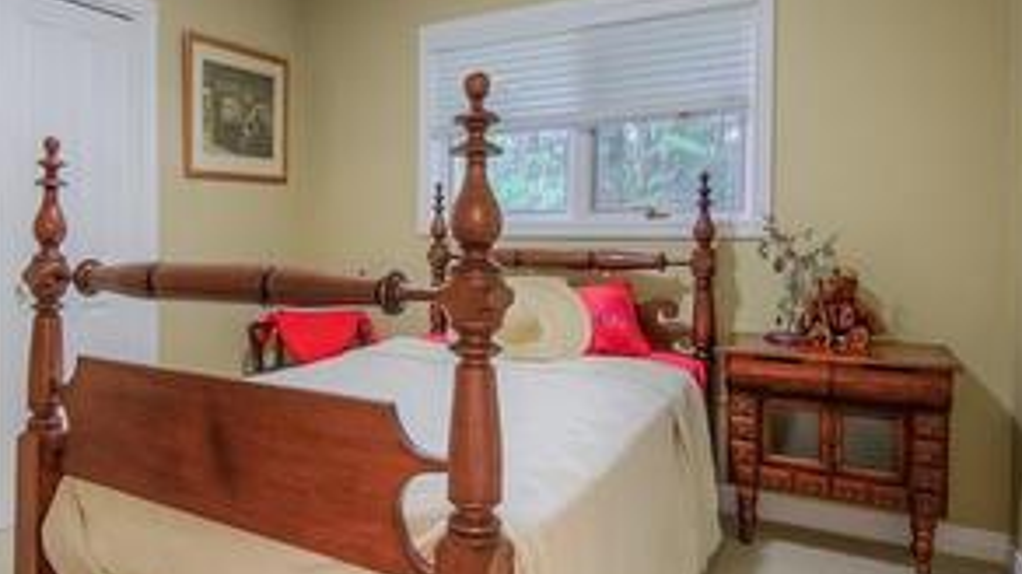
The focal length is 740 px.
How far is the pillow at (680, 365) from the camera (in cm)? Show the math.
Endpoints: (653, 353), (707, 384)
True span ≈ 23.2 cm
Span in pixels = √((707 - 653)² + (384 - 353)²) = 62 px
Distance from the camera = focal length · true span / span in pixels = 740 · 23.2 / 62 = 276.9 cm
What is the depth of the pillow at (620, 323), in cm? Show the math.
Endpoints: (616, 280), (616, 356)
True span ≈ 29.5 cm
Span in pixels = 356 - 280 = 76 px
Distance from the camera = focal length · true span / span in pixels = 740 · 29.5 / 76 = 287.2 cm
